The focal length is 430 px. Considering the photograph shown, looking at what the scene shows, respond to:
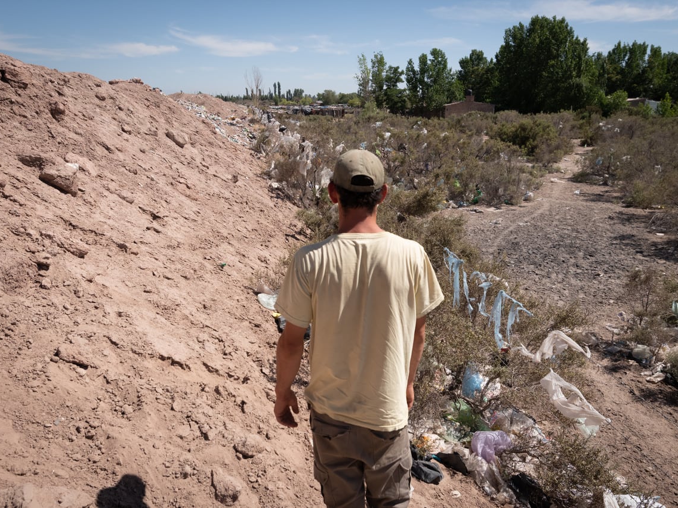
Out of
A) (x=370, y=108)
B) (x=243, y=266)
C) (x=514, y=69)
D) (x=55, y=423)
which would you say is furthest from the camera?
(x=514, y=69)

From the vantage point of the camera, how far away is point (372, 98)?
141ft

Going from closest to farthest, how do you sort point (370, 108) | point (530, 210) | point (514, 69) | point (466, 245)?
point (466, 245)
point (530, 210)
point (370, 108)
point (514, 69)

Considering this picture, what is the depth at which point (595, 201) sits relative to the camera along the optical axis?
1109cm

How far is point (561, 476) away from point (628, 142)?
16.2 meters

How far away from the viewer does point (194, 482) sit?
212cm

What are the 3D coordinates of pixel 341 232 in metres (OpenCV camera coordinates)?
(0.01, -0.07, 1.38)

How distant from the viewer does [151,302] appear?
323 cm

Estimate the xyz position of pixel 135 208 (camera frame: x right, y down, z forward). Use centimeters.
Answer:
(-205, -46, 428)

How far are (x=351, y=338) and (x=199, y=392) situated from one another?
1.68 meters

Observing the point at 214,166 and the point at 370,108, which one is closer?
the point at 214,166

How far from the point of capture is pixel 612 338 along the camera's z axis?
5017 millimetres

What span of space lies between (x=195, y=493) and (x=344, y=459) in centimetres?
105

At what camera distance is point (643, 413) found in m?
3.81

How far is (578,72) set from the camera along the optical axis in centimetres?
3434

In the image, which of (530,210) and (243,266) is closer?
(243,266)

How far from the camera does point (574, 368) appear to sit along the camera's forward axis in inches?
148

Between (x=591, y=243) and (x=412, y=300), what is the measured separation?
796 cm

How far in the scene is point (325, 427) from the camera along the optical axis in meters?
1.44

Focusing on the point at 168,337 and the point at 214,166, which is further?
the point at 214,166

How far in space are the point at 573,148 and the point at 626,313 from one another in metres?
16.6

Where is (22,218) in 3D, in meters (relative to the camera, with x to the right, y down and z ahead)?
(-2.30, -0.26, 3.08)

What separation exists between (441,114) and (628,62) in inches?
1088
